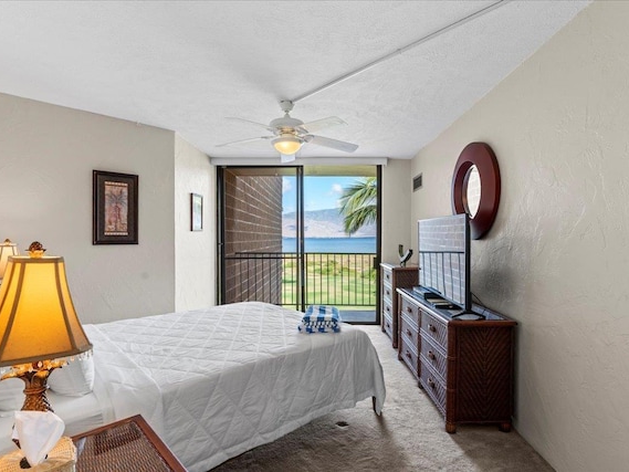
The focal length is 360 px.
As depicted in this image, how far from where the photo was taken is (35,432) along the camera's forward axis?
0.91 meters

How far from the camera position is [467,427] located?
242 centimetres

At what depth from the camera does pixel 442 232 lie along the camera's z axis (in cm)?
284

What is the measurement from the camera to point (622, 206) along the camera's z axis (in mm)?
1547

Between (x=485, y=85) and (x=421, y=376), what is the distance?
7.52ft

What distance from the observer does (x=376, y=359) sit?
2583mm

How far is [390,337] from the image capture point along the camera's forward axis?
4365 mm

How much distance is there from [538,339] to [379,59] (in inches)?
76.3

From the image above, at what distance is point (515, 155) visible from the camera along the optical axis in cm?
239

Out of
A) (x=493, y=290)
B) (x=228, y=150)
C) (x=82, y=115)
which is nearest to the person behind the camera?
(x=493, y=290)

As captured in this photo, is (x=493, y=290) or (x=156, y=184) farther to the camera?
(x=156, y=184)

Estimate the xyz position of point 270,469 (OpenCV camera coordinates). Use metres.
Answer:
(-0.25, 1.30, 2.04)

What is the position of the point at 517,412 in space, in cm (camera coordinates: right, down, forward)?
(133, 116, 236)

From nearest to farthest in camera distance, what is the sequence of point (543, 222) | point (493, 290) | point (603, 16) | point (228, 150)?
point (603, 16), point (543, 222), point (493, 290), point (228, 150)

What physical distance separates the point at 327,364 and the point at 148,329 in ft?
4.18

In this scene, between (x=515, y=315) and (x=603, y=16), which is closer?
(x=603, y=16)

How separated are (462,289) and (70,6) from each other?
2727mm

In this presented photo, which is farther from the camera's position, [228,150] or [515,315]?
[228,150]

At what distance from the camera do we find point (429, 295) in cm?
316

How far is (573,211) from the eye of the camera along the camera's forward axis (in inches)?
72.8

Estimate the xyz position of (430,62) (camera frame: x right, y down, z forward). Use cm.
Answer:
(73, -110, 229)

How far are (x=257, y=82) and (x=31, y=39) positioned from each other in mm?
1295

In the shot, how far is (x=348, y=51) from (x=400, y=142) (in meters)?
2.24
